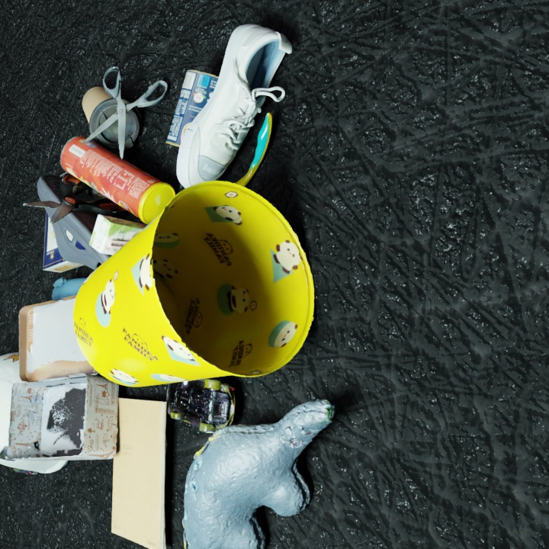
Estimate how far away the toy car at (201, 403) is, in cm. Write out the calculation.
Edge pixels: (166, 406), (235, 406)
Physical size parallel to the image plane: about 9.5 cm
Size in pixels = 235 - 166 = 69 px
Focal length: about 700 px
Depth = focal length * physical size / size in pixels = 700 * 9.5 / 69 = 96.4 cm
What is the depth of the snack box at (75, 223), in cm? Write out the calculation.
Edge pixels: (59, 176), (59, 272)
Physical size parallel to the image plane: about 18.0 cm
Size in pixels = 272 - 176 = 96 px
Depth = focal length * physical size / size in pixels = 700 * 18.0 / 96 = 131.2 cm
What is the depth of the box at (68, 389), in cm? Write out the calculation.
Edge pixels: (64, 299), (64, 461)
Physical size parallel to the image plane: about 26.4 cm
Size in pixels = 461 - 299 = 162 px
Depth = focal length * physical size / size in pixels = 700 * 26.4 / 162 = 114.1 cm
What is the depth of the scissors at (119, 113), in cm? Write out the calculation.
Edge pixels: (166, 81), (118, 154)
Physical size parallel to the image plane: about 14.3 cm
Size in pixels = sqrt((166 - 118)^2 + (154 - 81)^2) = 87 px
Depth = focal length * physical size / size in pixels = 700 * 14.3 / 87 = 115.1 cm
